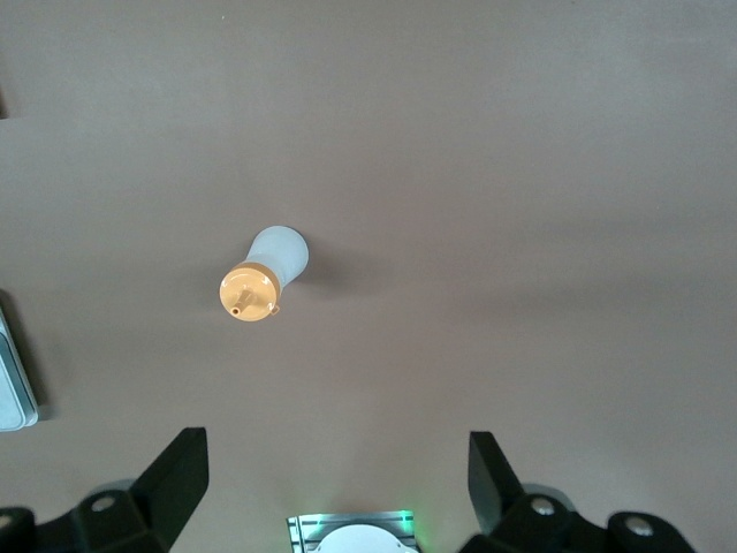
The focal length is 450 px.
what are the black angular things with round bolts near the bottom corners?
they look like the fingers of the robot's gripper.
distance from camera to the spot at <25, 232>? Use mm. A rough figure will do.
561 millimetres
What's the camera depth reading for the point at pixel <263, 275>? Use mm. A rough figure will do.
407 millimetres
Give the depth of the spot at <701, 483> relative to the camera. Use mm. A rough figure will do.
663 millimetres
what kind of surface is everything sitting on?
a plain, smooth grey surface
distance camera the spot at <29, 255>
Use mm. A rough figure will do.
570 millimetres
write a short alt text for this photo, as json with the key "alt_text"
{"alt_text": "a pale bottle with an orange-yellow cap on a plain grey surface, with black gripper parts at the bottom edge"}
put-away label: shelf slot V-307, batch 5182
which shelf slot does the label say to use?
the label says shelf slot V-307.
